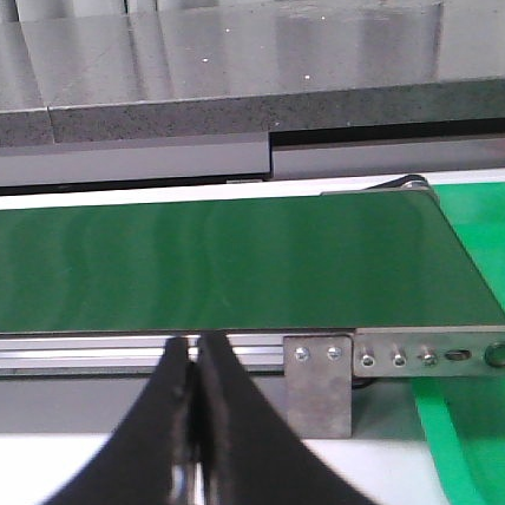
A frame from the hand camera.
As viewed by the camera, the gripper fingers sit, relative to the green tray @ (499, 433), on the left.
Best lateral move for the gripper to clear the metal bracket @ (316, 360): left.
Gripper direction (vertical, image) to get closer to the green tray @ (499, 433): down.
